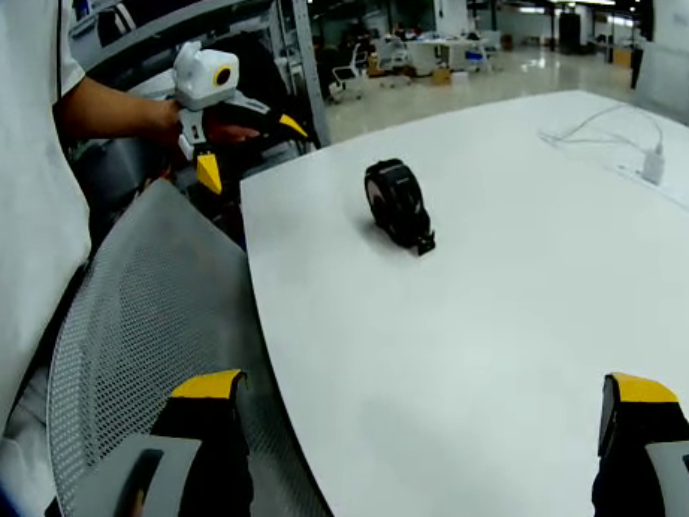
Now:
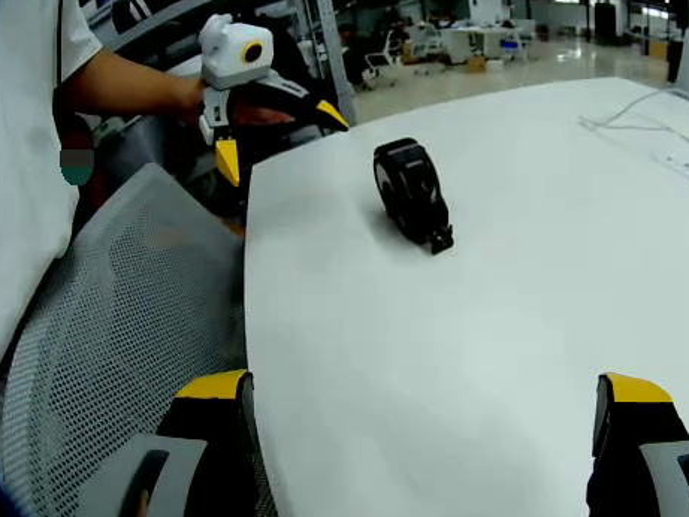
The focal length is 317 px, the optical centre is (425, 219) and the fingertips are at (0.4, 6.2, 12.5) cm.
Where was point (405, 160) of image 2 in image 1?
[395, 178]
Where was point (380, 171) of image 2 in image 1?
[372, 186]
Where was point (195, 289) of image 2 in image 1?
[212, 294]
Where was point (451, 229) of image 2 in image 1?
[433, 233]
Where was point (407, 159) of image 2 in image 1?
[397, 177]
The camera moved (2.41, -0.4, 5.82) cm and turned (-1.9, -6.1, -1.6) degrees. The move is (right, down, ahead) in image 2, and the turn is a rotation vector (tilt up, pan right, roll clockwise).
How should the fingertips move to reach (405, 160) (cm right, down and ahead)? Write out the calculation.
Match in image 1: (395, 178)
Lens distortion: small
With the camera's turn undone = (395, 178) rotated by (1.9, 6.1, 1.6) degrees = (430, 167)
Parallax in x = 430 − 405 = 25 px
Pixels from centre = 430 − 425 = 5 px
Depth = (focal length × move right − pixels from centre × move ahead) / parallax = (317 × 2.41 − 5 × 5.82) / 25 = (763.97 − 29.1) / 25 = 734.87 / 25 = 29.4 cm
Right of the camera = (x − centre x) × depth / focal length = (405 − 425) × 29.4 / 317 = -1.9 cm
Down from the camera = (y − centre y) × depth / focal length = (160 − 219) × 29.4 / 317 = -5.5 cm
From the fingertips = (right, down, depth) − fingertips = (-1.9, -5.5, 29.4) − (0.4, 6.2, 12.5) = (-2.3, -11.7, 16.9) cm
Between the fingers? no
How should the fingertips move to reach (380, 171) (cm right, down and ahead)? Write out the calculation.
Match in image 1: (372, 186)
Lens distortion: small
With the camera's turn undone = (372, 186) rotated by (1.9, 6.1, 1.6) degrees = (407, 175)
Parallax in x = 407 − 380 = 27 px
Pixels from centre = 407 − 425 = -18 px
Depth = (focal length × move right − pixels from centre × move ahead) / parallax = (317 × 2.41 − (-18) × 5.82) / 27 = (763.97 − (-104.76)) / 27 = 868.73 / 27 = 32.2 cm
Right of the camera = (x − centre x) × depth / focal length = (380 − 425) × 32.2 / 317 = -4.6 cm
Down from the camera = (y − centre y) × depth / focal length = (171 − 219) × 32.2 / 317 = -4.9 cm
From the fingertips = (right, down, depth) − fingertips = (-4.6, -4.9, 32.2) − (0.4, 6.2, 12.5) = (-5.0, -11.1, 19.7) cm
Between the fingers? no
